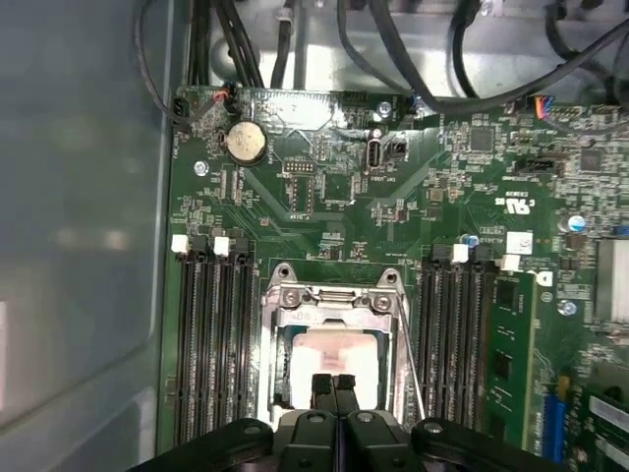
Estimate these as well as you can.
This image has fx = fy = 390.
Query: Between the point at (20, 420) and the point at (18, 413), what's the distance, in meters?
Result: 0.003
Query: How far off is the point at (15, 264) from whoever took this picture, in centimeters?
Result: 10.4
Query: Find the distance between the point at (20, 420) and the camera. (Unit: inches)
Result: 4.3
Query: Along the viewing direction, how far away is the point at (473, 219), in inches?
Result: 8.0
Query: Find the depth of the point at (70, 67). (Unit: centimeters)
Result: 12.0
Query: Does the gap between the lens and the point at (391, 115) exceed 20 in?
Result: No
